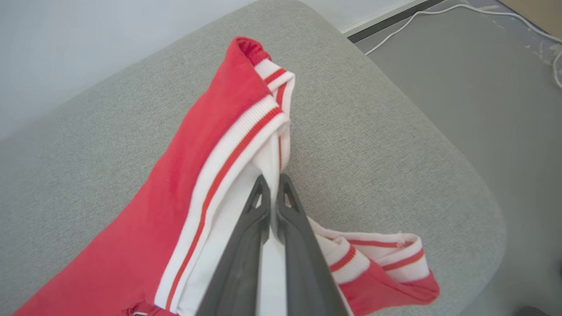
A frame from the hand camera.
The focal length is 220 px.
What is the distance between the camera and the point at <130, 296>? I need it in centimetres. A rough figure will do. 18 cm.
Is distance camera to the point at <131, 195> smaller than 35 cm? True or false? True.
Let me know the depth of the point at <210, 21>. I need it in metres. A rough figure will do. 0.45 m.
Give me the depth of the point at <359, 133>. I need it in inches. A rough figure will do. 9 in.
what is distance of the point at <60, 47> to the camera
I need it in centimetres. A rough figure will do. 36 cm.
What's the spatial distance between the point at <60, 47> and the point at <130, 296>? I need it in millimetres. 457 mm.
